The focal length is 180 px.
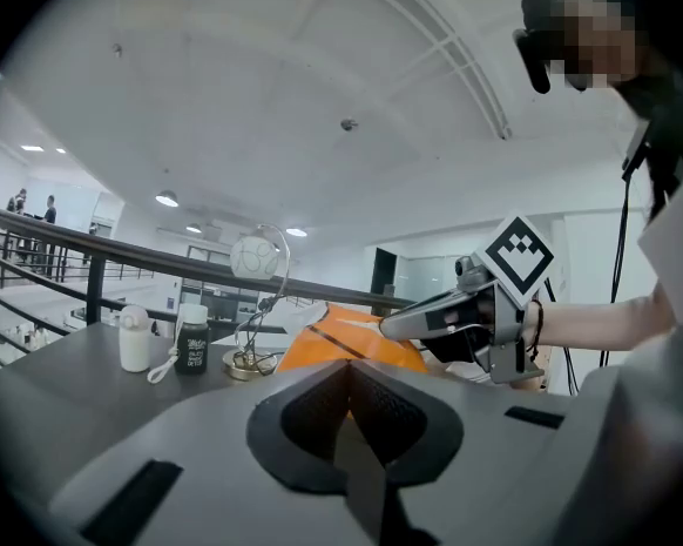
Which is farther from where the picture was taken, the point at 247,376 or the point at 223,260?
the point at 223,260

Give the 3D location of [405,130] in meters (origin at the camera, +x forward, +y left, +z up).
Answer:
(2.203, -0.972, 2.222)

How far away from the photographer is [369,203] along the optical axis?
3728 millimetres

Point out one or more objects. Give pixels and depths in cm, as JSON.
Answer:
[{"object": "holder", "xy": [335, 338], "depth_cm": 17.1}]

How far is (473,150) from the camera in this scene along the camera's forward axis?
6.341 ft

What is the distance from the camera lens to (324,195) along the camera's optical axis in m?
4.079

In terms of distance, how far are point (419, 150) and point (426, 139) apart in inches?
10.71

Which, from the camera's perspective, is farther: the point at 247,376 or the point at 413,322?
the point at 247,376

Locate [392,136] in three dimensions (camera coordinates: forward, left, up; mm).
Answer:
(2368, -805, 2215)

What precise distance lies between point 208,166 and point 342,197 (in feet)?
10.468

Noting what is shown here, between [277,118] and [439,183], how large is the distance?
2.786 meters

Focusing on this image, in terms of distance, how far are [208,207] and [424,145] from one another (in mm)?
5857

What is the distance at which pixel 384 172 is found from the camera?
3197mm

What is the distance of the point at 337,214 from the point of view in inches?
184.63

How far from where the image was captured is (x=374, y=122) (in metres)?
2.174

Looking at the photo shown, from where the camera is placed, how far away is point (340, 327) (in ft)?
0.587

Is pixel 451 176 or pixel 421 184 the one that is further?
pixel 421 184

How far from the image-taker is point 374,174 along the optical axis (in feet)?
10.789
